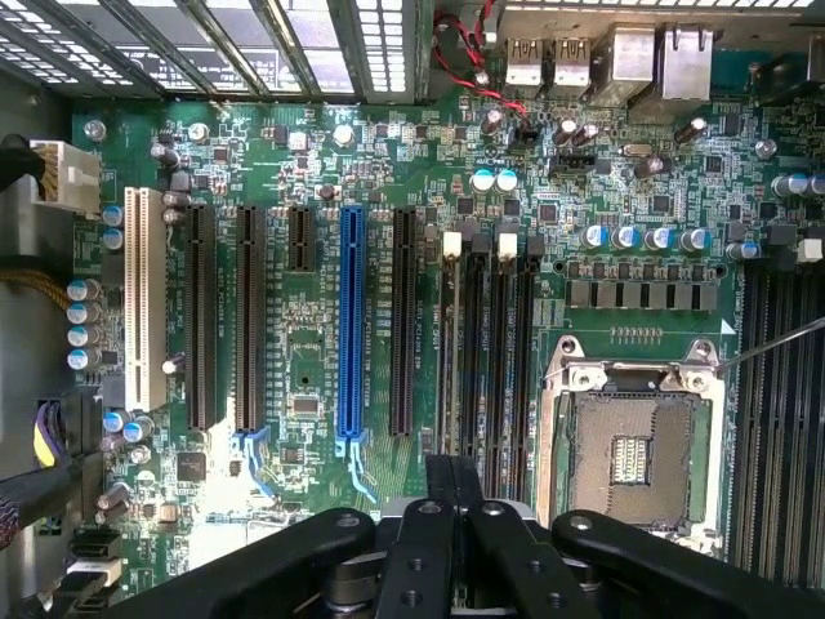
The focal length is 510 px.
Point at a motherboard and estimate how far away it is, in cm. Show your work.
Position in the image: (351, 293)
Endpoints: (94, 344), (741, 303)
Apparent size = √((741 − 94)² + (344 − 303)²) = 648 px
True size ≈ 26.6 cm
Distance = focal length × true size / apparent size = 510 × 26.6 / 648 = 20.9 cm
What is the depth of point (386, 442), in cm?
21.1
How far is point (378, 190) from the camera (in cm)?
20.5
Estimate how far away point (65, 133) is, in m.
0.202
